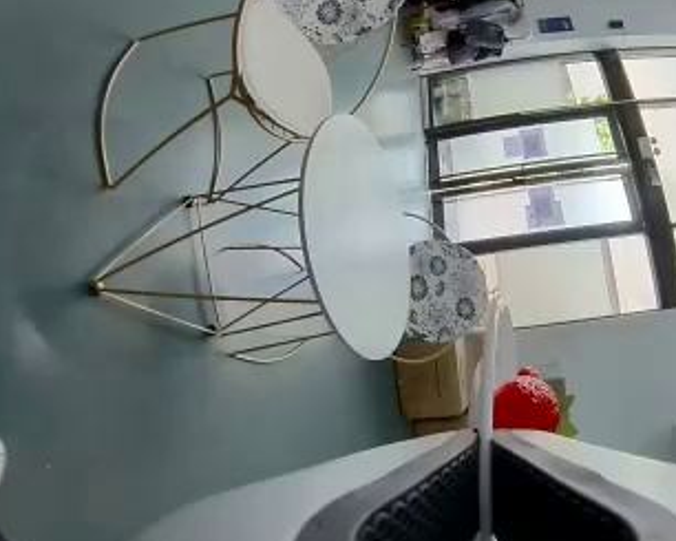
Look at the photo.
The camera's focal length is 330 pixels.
point (292,345) or the table at (350,235) nearer to camera
table at (350,235)
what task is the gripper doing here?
no clear task, just viewing the room
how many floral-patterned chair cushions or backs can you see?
Two floral-patterned ones are visible.
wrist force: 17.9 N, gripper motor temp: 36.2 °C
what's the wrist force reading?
17.9 N
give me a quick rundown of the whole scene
The view is turned sideways and shows a room with a blue-green floor, a round white table on thin metal legs, and wire-frame chairs around it. Dark-framed glass panels, some cardboard boxes and a pile of assorted items are along the far side. A bright red rounded object sits near the dark gripper in the foreground.
